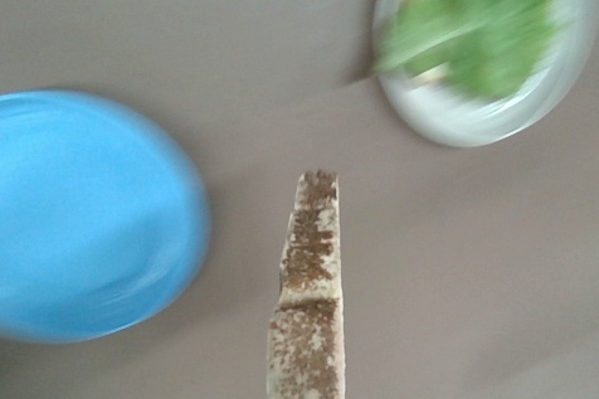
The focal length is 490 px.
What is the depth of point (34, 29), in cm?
34.0
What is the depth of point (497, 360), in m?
0.615
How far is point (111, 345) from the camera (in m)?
0.449
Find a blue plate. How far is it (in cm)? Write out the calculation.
Location: (76, 209)
Opposite edges: (75, 93), (75, 340)
Span in the image = 340 - 93 = 247 px
Actual span ≈ 20.5 cm
Depth = focal length · actual span / span in the image = 490 · 20.5 / 247 = 40.7 cm
